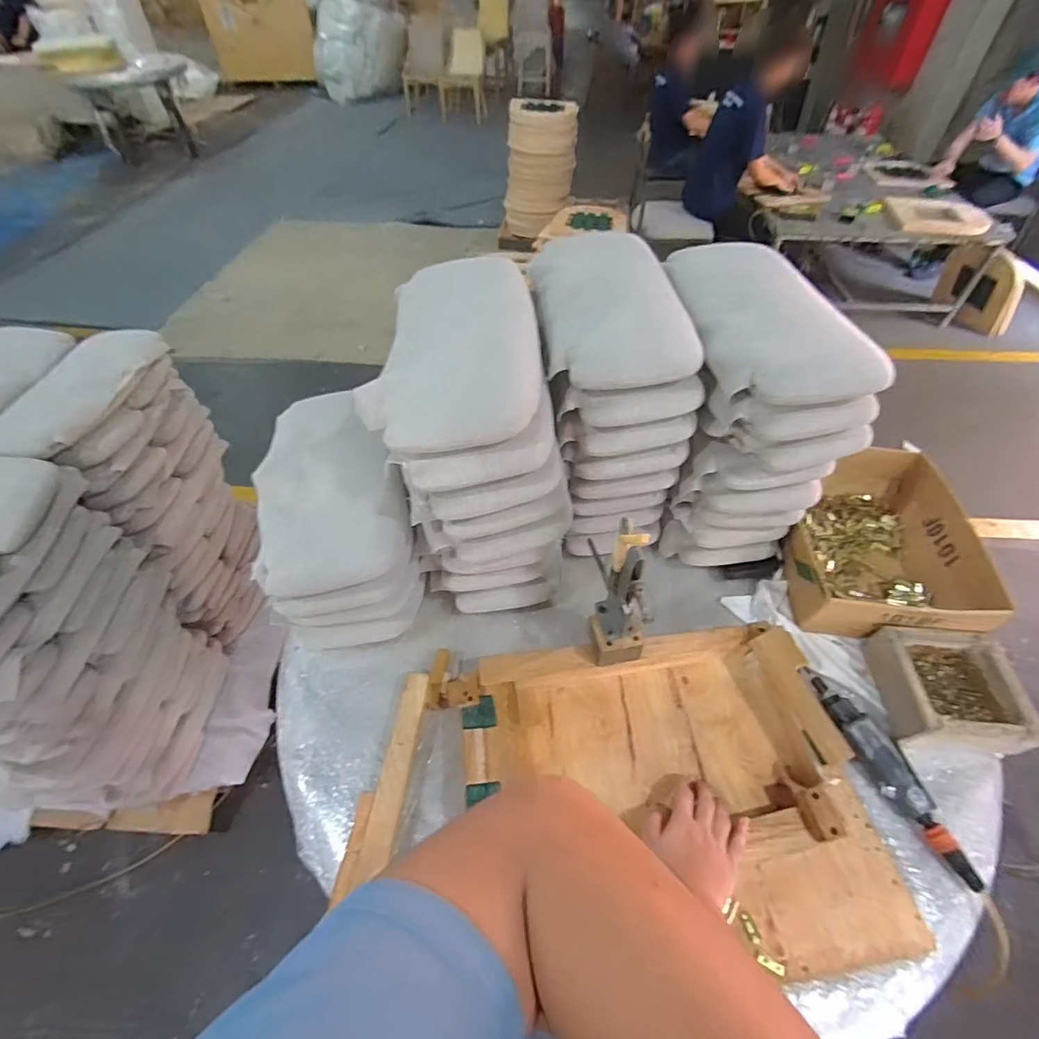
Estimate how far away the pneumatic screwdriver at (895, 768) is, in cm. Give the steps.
Opposite edges: (804, 668), (986, 893)
True size parallel to the image plane ≈ 40.9 cm
Size in the image = √((986 − 804)² + (893 − 668)²) = 289 px
Focal length ≈ 490 px
Distance from the camera = focal length × true size / size in the image = 490 × 40.9 / 289 = 69.3 cm
